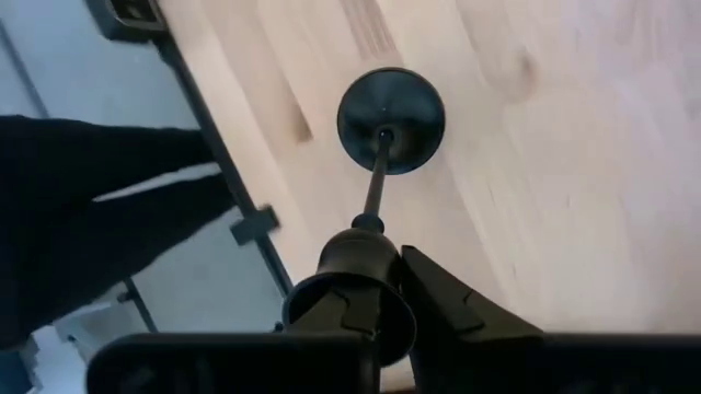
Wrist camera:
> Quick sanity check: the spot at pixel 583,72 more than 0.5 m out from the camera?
No
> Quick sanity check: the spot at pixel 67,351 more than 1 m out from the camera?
Yes
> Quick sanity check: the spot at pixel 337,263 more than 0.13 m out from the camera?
No
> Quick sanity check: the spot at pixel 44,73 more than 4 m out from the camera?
No
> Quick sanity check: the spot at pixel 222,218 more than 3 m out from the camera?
No
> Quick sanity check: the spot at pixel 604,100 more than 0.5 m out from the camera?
No
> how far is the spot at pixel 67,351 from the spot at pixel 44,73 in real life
They're about 1.52 m apart.
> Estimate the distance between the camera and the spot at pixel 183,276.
Depth: 1.69 m.
